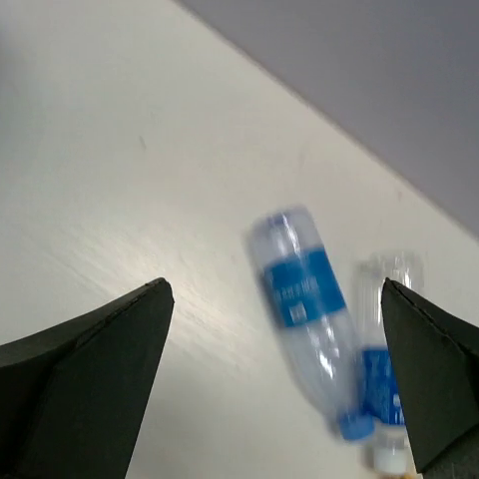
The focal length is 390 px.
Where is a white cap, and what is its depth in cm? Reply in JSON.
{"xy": [388, 459], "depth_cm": 36.7}
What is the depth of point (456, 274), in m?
0.474
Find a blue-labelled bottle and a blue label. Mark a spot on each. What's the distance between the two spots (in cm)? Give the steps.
Blue-labelled bottle: at (333, 356), depth ≈ 40.3 cm
Blue label: at (302, 284), depth ≈ 34.9 cm
Offset in the image plane ≈ 8.6 cm
Depth offset = 40.3 - 34.9 = 5.4 cm
Distance = √(offset in the image plane² + depth offset²) = √(8.6² + 5.4²) = 10.2 cm
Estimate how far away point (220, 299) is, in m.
0.378
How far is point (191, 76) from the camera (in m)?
0.421
